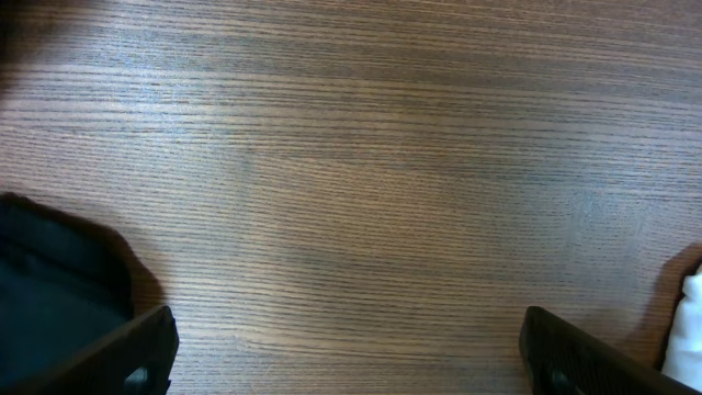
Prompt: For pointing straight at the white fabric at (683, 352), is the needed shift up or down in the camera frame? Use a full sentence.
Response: For the jaws to point directly at the white fabric, the camera frame direction is down.

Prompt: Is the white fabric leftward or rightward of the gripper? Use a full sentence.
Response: Relative to the gripper, the white fabric is on the right.

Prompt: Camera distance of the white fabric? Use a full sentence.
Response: In camera coordinates, the white fabric has a depth of 0.195 m.

